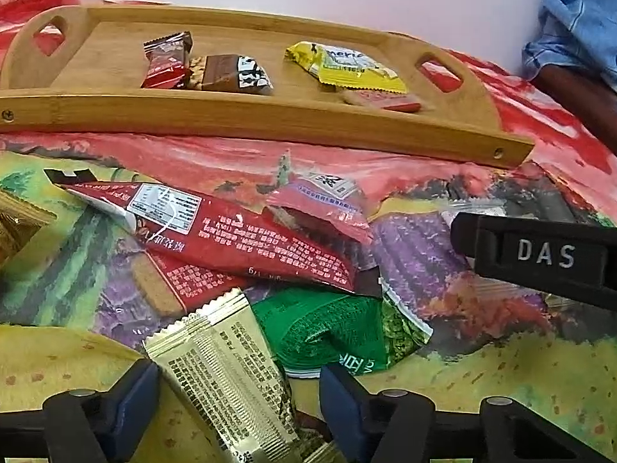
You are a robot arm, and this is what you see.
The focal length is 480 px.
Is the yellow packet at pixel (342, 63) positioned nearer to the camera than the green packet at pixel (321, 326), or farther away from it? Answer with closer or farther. Farther.
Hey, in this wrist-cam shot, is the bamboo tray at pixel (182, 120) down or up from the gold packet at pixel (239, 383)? Up.
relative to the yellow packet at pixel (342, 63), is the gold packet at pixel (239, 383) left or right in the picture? Left.
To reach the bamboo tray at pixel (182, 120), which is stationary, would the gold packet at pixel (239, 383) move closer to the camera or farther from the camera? Farther.
